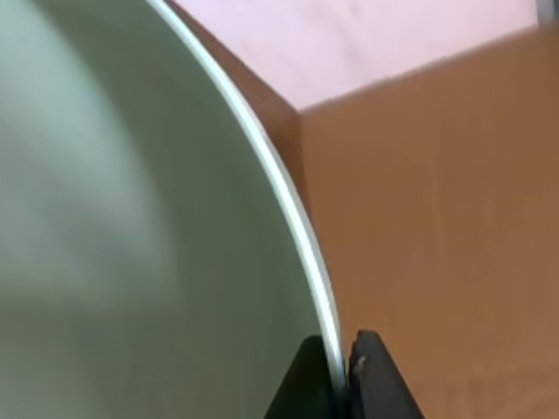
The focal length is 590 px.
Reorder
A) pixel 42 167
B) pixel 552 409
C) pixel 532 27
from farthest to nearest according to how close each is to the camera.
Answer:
pixel 532 27, pixel 552 409, pixel 42 167

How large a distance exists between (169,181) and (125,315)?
1.31 inches

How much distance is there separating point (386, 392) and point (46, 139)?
9.5 cm

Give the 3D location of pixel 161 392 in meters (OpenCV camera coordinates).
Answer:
(-0.025, 0.040, 0.134)

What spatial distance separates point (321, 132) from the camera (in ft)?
2.77

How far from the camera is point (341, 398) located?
0.08 metres

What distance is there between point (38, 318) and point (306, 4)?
593 mm

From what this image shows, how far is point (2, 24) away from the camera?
0.13m

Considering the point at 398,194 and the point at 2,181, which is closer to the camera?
the point at 2,181

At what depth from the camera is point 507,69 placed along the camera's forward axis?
722 mm

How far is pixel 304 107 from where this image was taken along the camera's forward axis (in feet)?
2.86

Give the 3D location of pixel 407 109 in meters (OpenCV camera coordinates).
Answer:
(0.176, -0.137, 0.783)

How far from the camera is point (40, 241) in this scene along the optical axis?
0.455 feet

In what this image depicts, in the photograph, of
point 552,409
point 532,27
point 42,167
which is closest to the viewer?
point 42,167

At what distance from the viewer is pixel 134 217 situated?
0.13 metres

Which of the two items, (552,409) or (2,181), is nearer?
(2,181)

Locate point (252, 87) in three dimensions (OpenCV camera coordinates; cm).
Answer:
(-3.4, -16.0, 76.1)

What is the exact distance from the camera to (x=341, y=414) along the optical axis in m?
0.08

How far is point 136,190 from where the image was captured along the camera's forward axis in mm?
128

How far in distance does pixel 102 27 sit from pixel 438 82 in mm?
711

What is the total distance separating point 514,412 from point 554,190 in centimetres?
24.5

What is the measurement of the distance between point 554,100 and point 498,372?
1.066 feet

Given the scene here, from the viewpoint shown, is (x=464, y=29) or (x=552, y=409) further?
(x=464, y=29)
